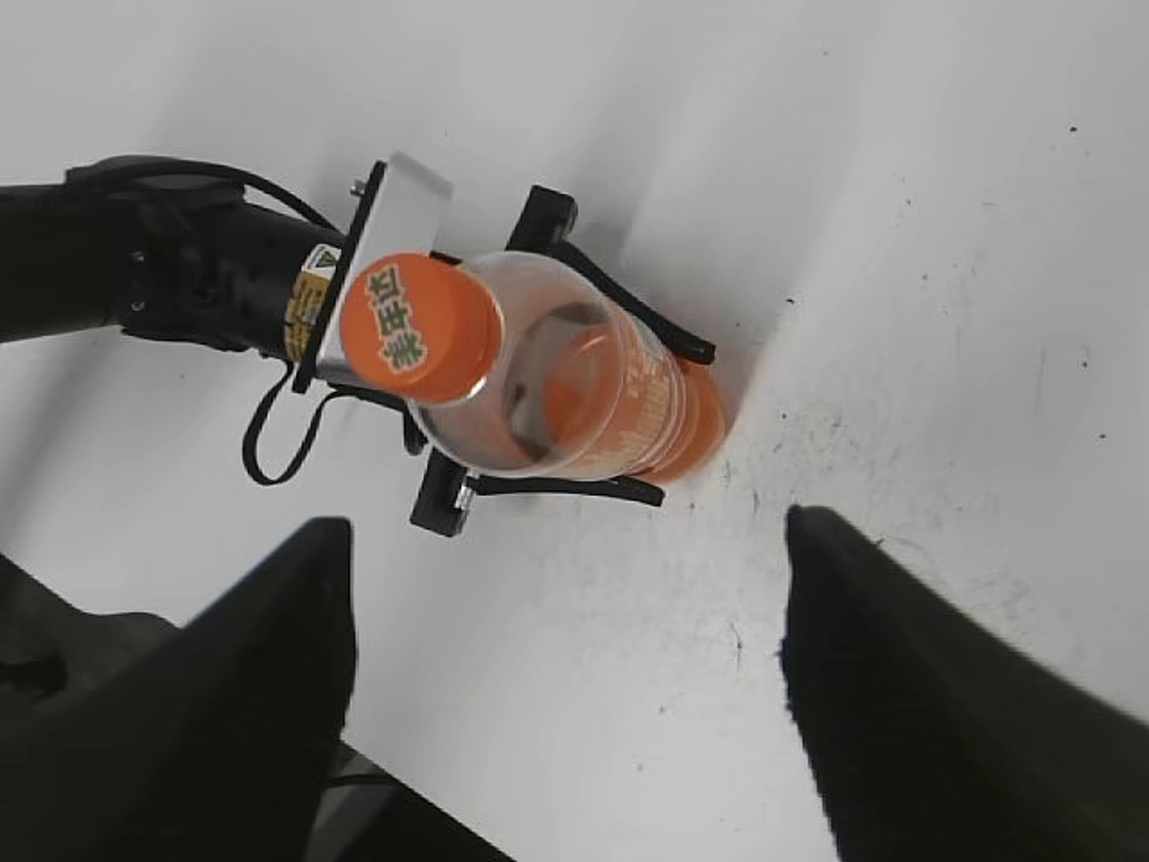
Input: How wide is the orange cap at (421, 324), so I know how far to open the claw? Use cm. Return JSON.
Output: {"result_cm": 3.4}
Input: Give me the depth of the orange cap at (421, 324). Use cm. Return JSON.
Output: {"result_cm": 18.0}
